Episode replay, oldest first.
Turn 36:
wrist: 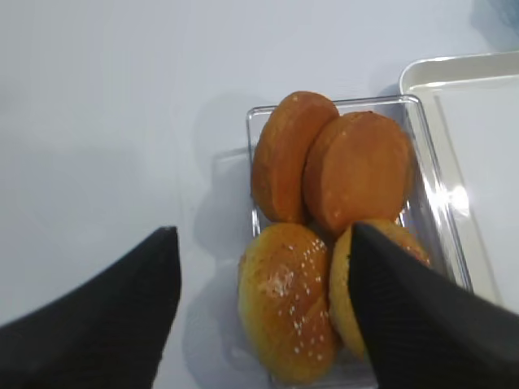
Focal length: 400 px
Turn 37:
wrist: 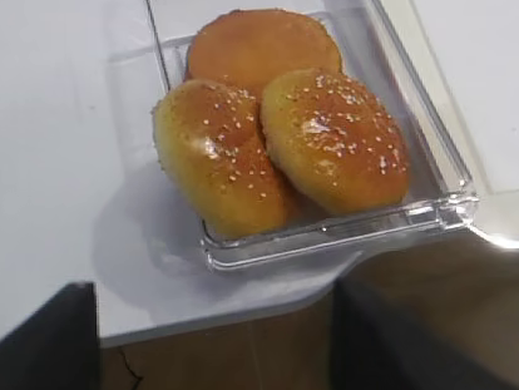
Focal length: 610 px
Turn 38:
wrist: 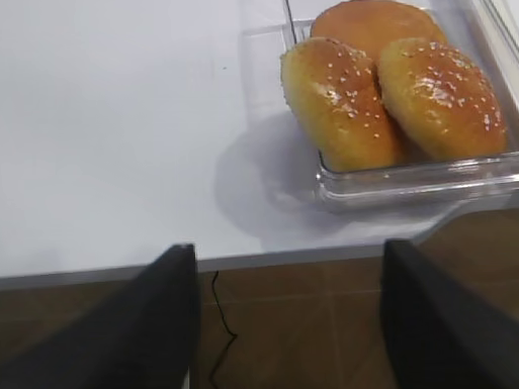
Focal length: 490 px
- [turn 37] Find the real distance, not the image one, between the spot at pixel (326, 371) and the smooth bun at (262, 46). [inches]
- Approximately 34.2 in.
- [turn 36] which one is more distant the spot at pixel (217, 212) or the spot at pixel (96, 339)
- The spot at pixel (217, 212) lies farther out.
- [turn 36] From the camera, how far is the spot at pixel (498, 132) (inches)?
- The depth is 13.5 in.
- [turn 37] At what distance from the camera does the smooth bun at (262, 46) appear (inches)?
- I'd estimate 14.5 in.
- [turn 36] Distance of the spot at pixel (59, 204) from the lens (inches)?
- Somewhere near 13.1 in.
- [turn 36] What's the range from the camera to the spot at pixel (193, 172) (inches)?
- That's 13.3 in.
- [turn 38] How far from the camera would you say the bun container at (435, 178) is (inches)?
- 10.1 in.
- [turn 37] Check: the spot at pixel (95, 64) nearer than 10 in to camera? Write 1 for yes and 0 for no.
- 0
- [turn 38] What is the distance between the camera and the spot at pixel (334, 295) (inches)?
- Approximately 44.1 in.
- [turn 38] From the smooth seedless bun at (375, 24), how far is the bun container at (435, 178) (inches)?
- That's roughly 4.9 in.
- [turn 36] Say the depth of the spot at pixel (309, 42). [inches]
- Its depth is about 14.9 in.
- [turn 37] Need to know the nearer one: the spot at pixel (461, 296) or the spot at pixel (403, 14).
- It's the spot at pixel (403, 14).
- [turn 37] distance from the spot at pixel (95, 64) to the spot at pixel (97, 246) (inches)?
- Roughly 5.4 in in a straight line.
